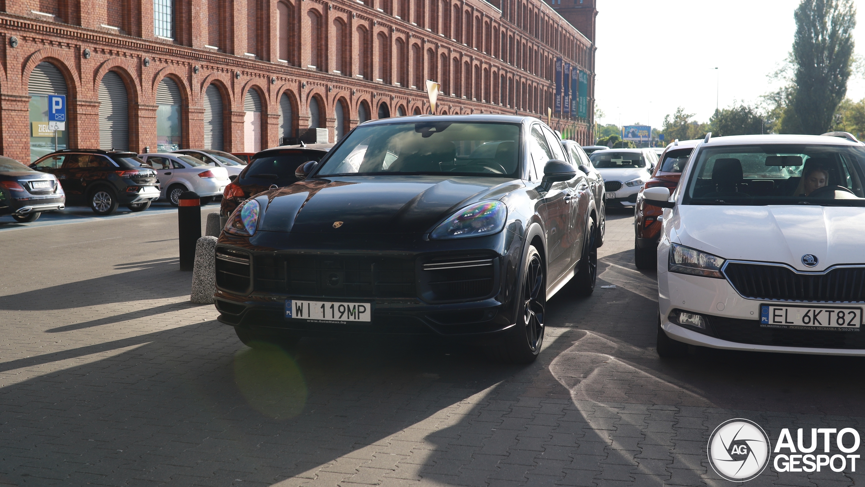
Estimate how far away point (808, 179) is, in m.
6.17
